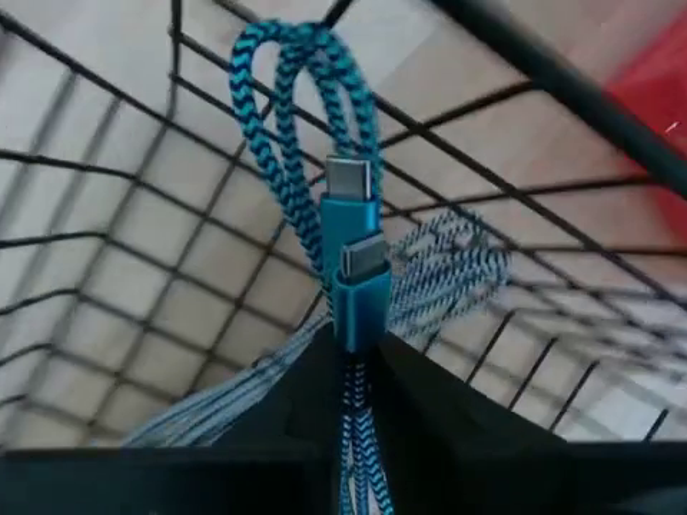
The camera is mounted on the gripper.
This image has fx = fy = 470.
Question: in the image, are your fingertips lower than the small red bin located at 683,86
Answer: Yes

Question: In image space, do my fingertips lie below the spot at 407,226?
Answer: Yes

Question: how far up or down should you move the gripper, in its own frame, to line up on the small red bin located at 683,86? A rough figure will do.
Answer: Up by 6 cm

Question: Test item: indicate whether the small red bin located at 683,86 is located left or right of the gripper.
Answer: Right

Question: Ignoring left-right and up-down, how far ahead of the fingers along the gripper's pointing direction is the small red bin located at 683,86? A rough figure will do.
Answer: 7 cm

